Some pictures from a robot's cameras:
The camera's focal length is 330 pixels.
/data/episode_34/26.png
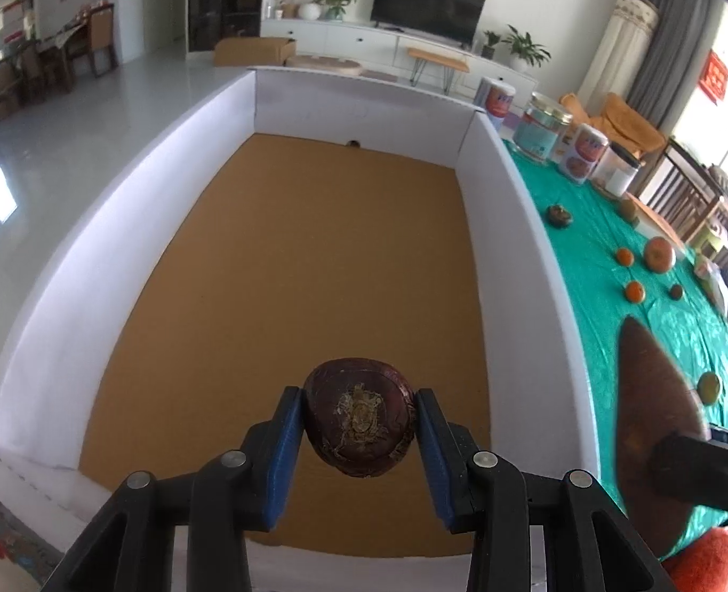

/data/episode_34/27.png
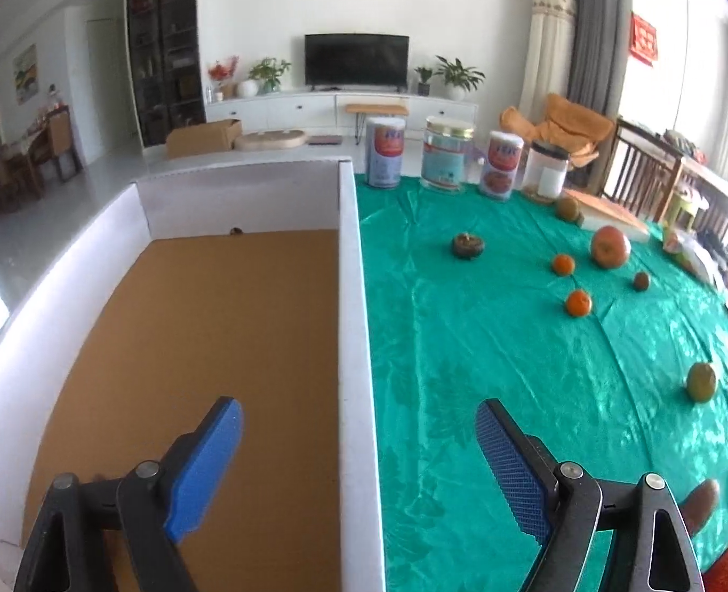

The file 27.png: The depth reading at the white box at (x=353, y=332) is 6.7 inches.
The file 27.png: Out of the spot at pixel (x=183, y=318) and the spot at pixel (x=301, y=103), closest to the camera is the spot at pixel (x=183, y=318).
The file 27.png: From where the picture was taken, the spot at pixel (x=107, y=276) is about 11.8 inches away.
